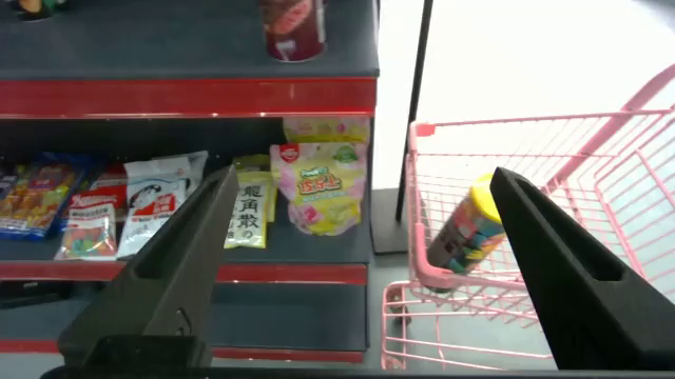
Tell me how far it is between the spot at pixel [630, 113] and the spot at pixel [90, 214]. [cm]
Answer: 104.6 cm
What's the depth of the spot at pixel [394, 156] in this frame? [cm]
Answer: 153.9 cm
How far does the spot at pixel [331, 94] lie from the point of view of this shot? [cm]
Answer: 36.4 cm
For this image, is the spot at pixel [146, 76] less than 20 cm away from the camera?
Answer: no
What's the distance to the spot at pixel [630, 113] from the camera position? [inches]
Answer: 23.1 in
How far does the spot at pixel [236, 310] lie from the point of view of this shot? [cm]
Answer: 101.5 cm
